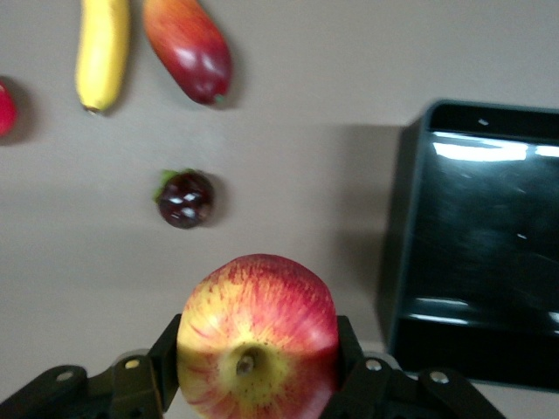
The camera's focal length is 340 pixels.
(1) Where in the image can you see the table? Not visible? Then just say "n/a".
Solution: x=306, y=157
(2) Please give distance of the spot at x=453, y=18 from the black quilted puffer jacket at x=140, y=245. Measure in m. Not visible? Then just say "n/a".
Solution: n/a
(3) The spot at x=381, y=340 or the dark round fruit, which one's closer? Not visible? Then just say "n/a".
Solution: It looks like the dark round fruit is nearer.
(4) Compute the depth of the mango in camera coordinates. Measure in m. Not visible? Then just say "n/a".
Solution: It's about 0.311 meters away.
